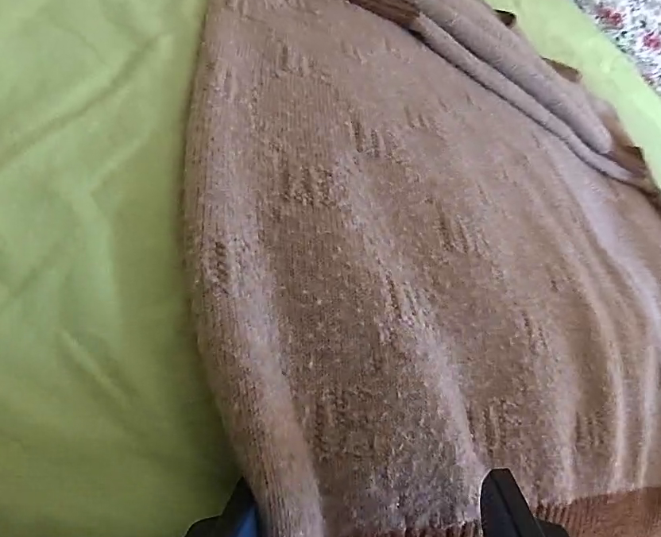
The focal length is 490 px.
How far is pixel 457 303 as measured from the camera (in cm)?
16.6

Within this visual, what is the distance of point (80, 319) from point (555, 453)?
15.9cm

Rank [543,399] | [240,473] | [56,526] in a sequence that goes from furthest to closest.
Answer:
[543,399]
[240,473]
[56,526]

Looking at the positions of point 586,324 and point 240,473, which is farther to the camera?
point 586,324

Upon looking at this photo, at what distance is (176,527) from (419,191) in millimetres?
149

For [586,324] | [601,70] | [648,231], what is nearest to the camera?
[586,324]

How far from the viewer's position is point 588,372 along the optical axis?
0.189 metres

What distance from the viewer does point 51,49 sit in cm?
13.8

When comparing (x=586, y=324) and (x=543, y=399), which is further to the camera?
(x=586, y=324)

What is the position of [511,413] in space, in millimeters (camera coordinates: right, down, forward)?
(60, 48, 151)

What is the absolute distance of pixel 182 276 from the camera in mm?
120

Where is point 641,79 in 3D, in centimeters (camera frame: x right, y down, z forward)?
(53.3, -36.5, 70.5)

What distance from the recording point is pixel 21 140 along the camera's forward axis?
4.54 inches

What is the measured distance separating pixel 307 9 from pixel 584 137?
0.922 feet

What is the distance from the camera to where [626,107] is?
66.6 cm

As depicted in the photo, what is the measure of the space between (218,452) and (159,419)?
0.051ft

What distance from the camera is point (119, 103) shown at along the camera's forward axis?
0.464 feet

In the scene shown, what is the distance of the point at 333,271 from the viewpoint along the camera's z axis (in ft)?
0.462

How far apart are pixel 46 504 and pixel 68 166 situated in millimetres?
86

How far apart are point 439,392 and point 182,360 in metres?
0.073

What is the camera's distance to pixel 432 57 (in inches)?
12.19

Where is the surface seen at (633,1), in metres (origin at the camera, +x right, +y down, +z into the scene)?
(0.463, -0.461, 0.602)

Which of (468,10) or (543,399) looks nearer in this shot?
(543,399)
